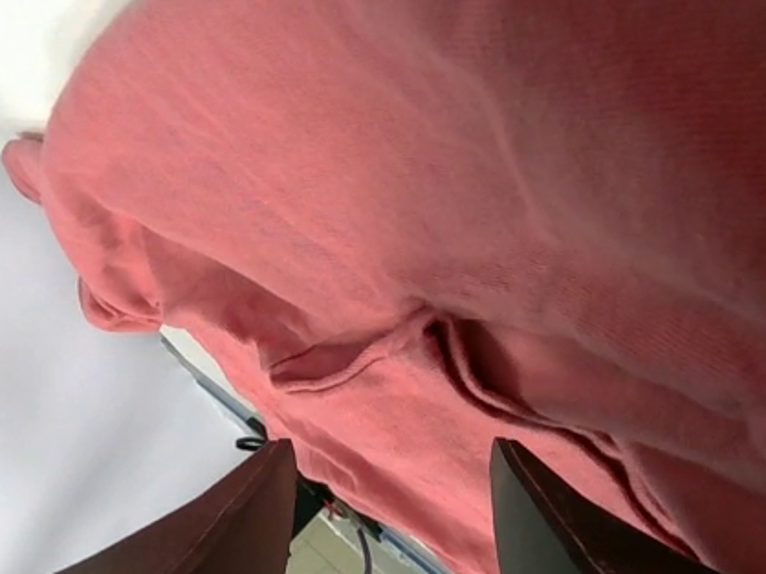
Q1. How far is it from the fingertips to the cloth at x=603, y=193?
(A) 4.5cm
(B) 8.3cm
(C) 15.6cm
A1. (B) 8.3cm

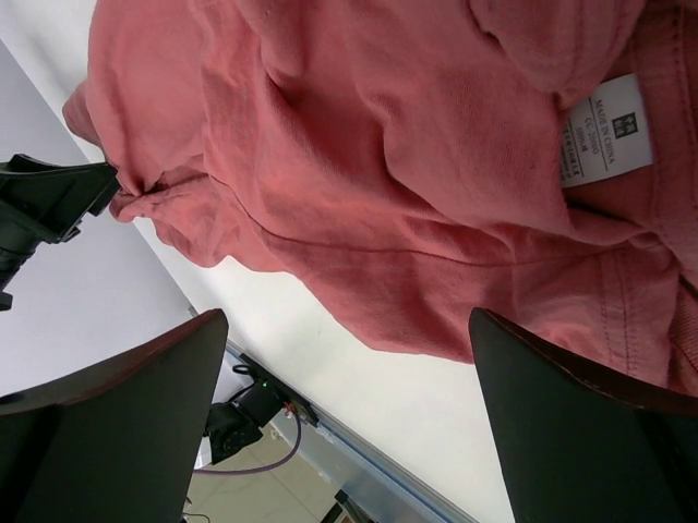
Q2. How far is it from the fingertips to the cloth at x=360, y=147?
(A) 6.6cm
(B) 17.8cm
(C) 4.1cm
(D) 10.9cm
A2. (A) 6.6cm

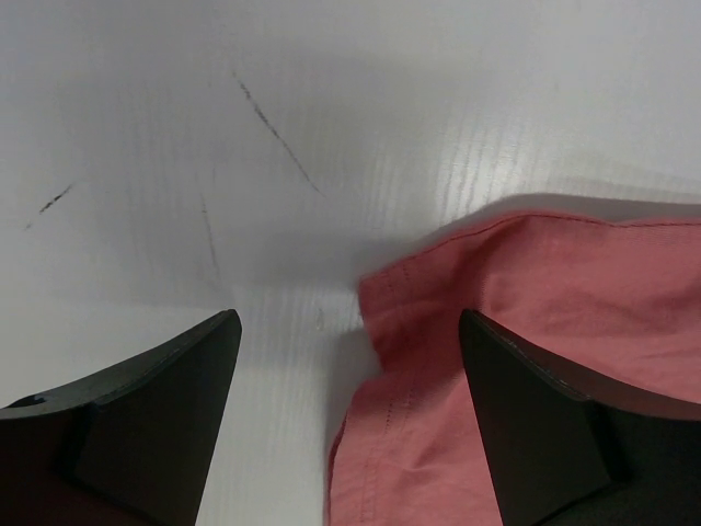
Q3. How far is it from the fingertips to the cloth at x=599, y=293?
(A) 9.4cm
(B) 18.1cm
(C) 34.6cm
(D) 66.4cm
A3. (A) 9.4cm

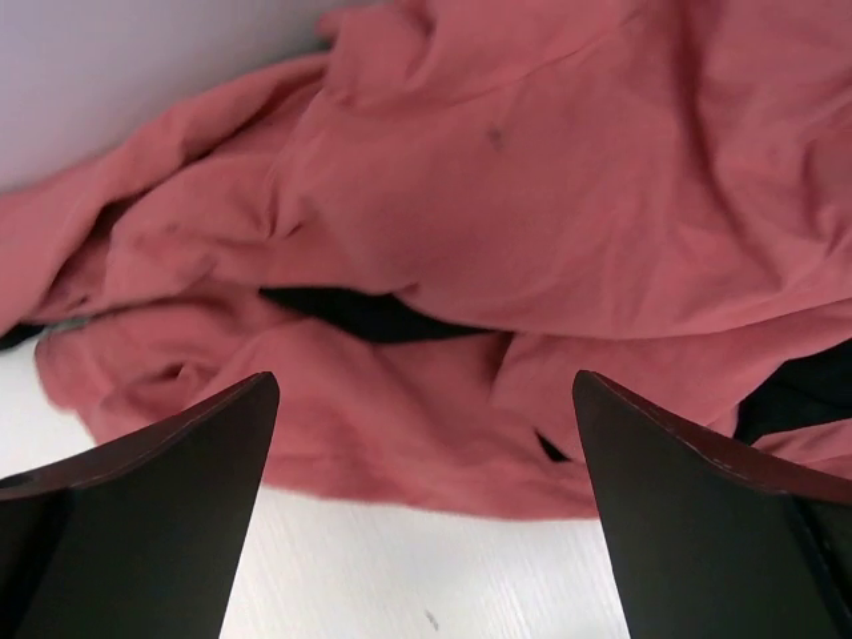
Q4. How far is it from the fingertips to the black cloth at x=374, y=318?
(A) 6.6cm
(B) 13.1cm
A4. (B) 13.1cm

